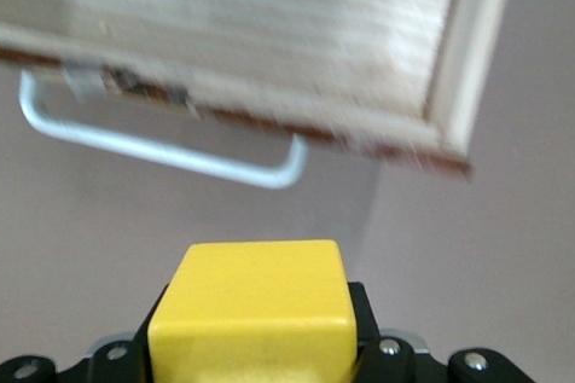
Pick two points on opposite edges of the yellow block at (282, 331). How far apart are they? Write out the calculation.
Actual span ≈ 4.9 cm
Edges: (149, 331), (355, 331)
Span in the image = 355 - 149 = 206 px
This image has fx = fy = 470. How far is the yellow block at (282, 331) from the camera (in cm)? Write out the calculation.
Depth = focal length · actual span / span in the image = 470 · 4.9 / 206 = 11.2 cm
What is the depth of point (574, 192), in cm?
40.2
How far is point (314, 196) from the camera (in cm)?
40.7
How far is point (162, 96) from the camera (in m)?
0.24
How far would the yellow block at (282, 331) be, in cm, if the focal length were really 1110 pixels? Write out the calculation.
Depth = focal length · actual span / span in the image = 1110 · 4.9 / 206 = 26.4 cm
